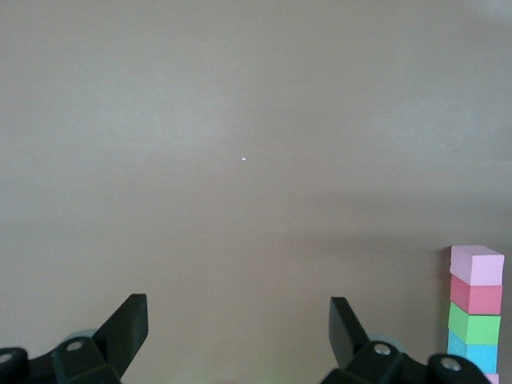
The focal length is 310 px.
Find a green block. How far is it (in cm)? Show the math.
Pixel: (478, 330)
Edges: (468, 344), (476, 315)
Size in the image = sqrt((476 - 468)**2 + (344 - 315)**2) = 30 px
Real size ~ 6.0 cm
Depth = focal length * real size / size in the image = 310 * 6.0 / 30 = 62.0 cm
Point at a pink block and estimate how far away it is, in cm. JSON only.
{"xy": [477, 264], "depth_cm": 57.5}
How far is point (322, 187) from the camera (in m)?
0.627
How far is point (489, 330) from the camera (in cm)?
59.5
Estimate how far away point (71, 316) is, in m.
0.677
